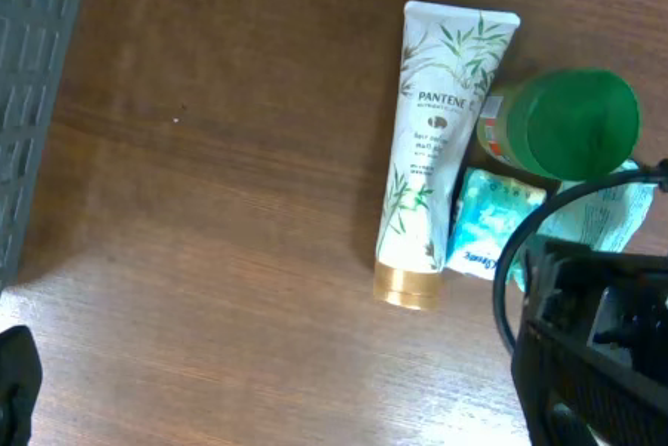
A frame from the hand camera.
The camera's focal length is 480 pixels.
If the green-lidded jar were packed so it is in the same image column as the tube, would that mean pushing it left? yes
If the photo is revealed on screen with a downward wipe, which of the tube or the green-lidded jar shows up first? the tube
In the image, which direction should the tube be nudged to increase its distance from the green-lidded jar, left or right? left
If this photo were turned upside down, which would then appear lower in it: the green-lidded jar or the tube? the tube
